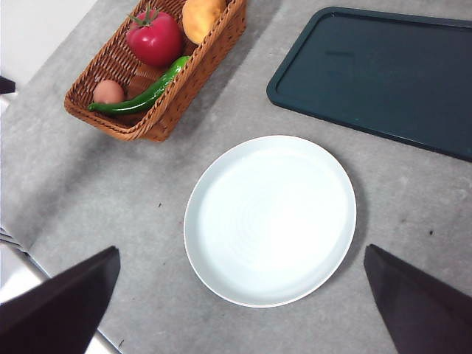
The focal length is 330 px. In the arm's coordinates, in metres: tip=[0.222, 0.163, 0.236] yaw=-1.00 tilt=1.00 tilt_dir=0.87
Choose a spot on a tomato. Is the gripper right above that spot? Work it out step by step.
Tomato: at (155, 38)
Going straight down, the gripper lands at: (342, 331)
Error right in the image ≈ -0.190 m
Error up in the image ≈ 0.378 m
Image right, in the arm's axes = (cos(yaw), sin(yaw)) = (cos(-1.00), sin(-1.00)) = (0.540, -0.841)
Image up, in the arm's axes = (-sin(yaw), cos(yaw)) = (0.841, 0.540)
Move = error right × image right + error up × image up = -0.190 × (0.540, -0.841) + 0.378 × (0.841, 0.540) = (0.215, 0.364) m
New position = tip + move = (0.222, 0.163) + (0.215, 0.364) = (0.437, 0.527) m
Length of the move = √(0.215² + 0.364²) = 0.423 m
Lined up (within 0.02 m)? 0.423 ≥ 0.02, so no
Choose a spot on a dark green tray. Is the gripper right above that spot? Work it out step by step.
Dark green tray: at (383, 74)
Going straight down, the gripper lands at: (342, 331)
Error right in the image ≈ 0.088 m
Error up in the image ≈ 0.263 m
Image right, in the arm's axes = (cos(yaw), sin(yaw)) = (cos(-1.00), sin(-1.00)) = (0.540, -0.841)
Image up, in the arm's axes = (-sin(yaw), cos(yaw)) = (0.841, 0.540)
Move = error right × image right + error up × image up = 0.088 × (0.540, -0.841) + 0.263 × (0.841, 0.540) = (0.269, 0.068) m
New position = tip + move = (0.222, 0.163) + (0.269, 0.068) = (0.491, 0.231) m
Length of the move = √(0.269² + 0.068²) = 0.277 m
Lined up (within 0.02 m)? 0.277 ≥ 0.02, so no
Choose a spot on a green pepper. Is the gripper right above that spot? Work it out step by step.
Green pepper: at (141, 96)
Going straight down, the gripper lands at: (342, 331)
Error right in the image ≈ -0.218 m
Error up in the image ≈ 0.297 m
Image right, in the arm's axes = (cos(yaw), sin(yaw)) = (cos(-1.00), sin(-1.00)) = (0.540, -0.841)
Image up, in the arm's axes = (-sin(yaw), cos(yaw)) = (0.841, 0.540)
Move = error right × image right + error up × image up = -0.218 × (0.540, -0.841) + 0.297 × (0.841, 0.540) = (0.132, 0.344) m
New position = tip + move = (0.222, 0.163) + (0.132, 0.344) = (0.354, 0.507) m
Length of the move = √(0.132² + 0.344²) = 0.368 m
Lined up (within 0.02 m)? 0.368 ≥ 0.02, so no
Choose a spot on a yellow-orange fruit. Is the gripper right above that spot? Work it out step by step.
Yellow-orange fruit: at (200, 15)
Going straight down, the gripper lands at: (342, 331)
Error right in the image ≈ -0.117 m
Error up in the image ≈ 0.391 m
Image right, in the arm's axes = (cos(yaw), sin(yaw)) = (cos(-1.00), sin(-1.00)) = (0.540, -0.841)
Image up, in the arm's axes = (-sin(yaw), cos(yaw)) = (0.841, 0.540)
Move = error right × image right + error up × image up = -0.117 × (0.540, -0.841) + 0.391 × (0.841, 0.540) = (0.266, 0.310) m
New position = tip + move = (0.222, 0.163) + (0.266, 0.310) = (0.488, 0.473) m
Length of the move = √(0.266² + 0.310²) = 0.408 m
Lined up (within 0.02 m)? 0.408 ≥ 0.02, so no
